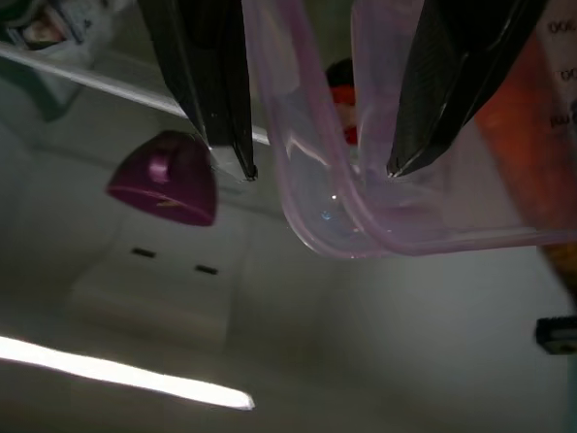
Query: Depth to point x=419, y=45, please. [cm] Just the number.
Result: 8
Query: What's the spatial distance between point x=514, y=30 and point x=160, y=18 (cm)? Just the number.
Result: 6
Query: Distance of point x=514, y=30 from the lens (cm)? Just the number.
Result: 6
Query: Let me know whether point x=514, y=28 is farther from the camera than 20 cm. Reply YES or NO.
Result: NO
